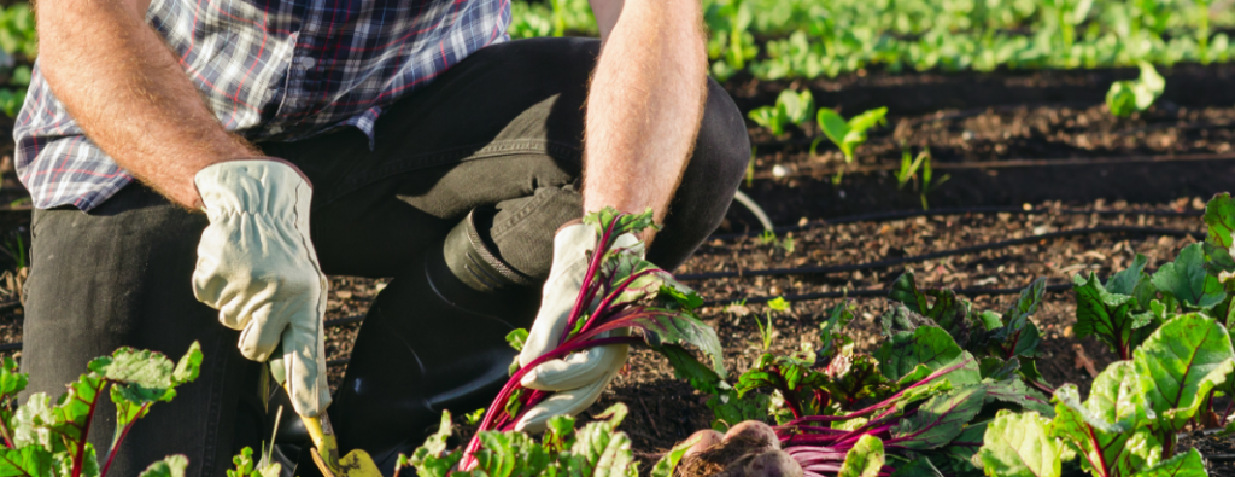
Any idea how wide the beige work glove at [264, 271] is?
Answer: About 0.105 meters, judging by the image.
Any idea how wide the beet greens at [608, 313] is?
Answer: About 0.163 meters, judging by the image.
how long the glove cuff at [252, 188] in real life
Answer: Roughly 0.097 meters.
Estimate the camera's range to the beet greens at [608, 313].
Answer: Roughly 0.871 meters.
